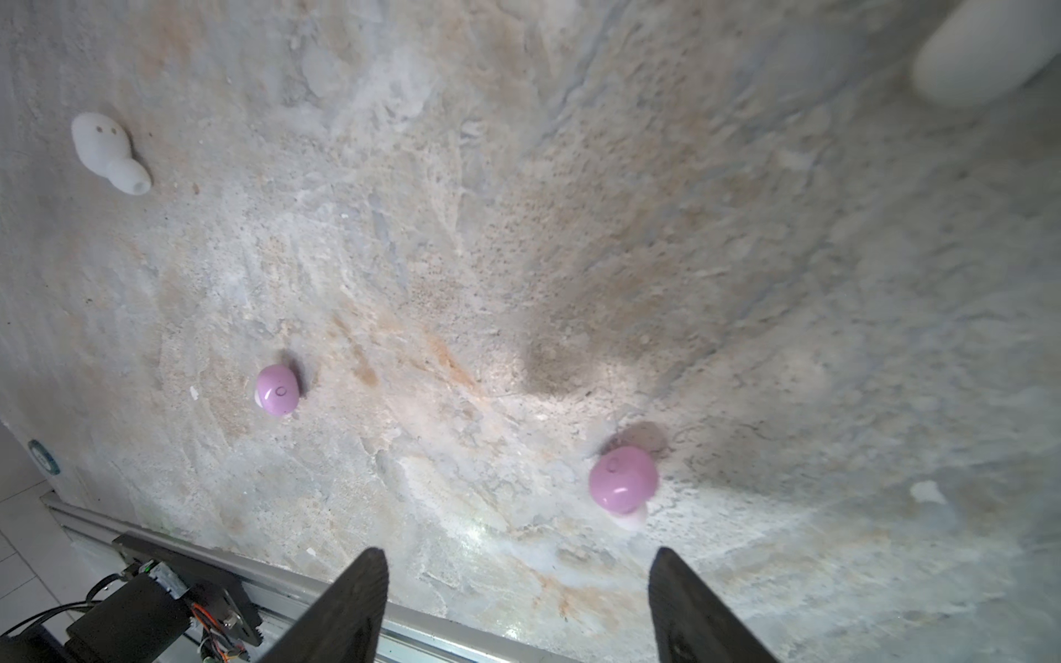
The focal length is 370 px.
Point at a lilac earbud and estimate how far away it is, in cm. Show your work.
Location: (623, 479)
Edges: (606, 511), (646, 451)
Span in pixels = √((646 − 606)² + (511 − 451)²) = 72 px
Actual span ≈ 2.0 cm
Distance = focal length × actual span ÷ span in pixels = 370 × 2.0 ÷ 72 = 10.3 cm
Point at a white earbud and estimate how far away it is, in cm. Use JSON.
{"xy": [109, 153], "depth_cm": 14.3}
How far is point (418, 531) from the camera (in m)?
0.177
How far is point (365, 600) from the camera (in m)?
0.079
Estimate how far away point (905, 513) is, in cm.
9.2
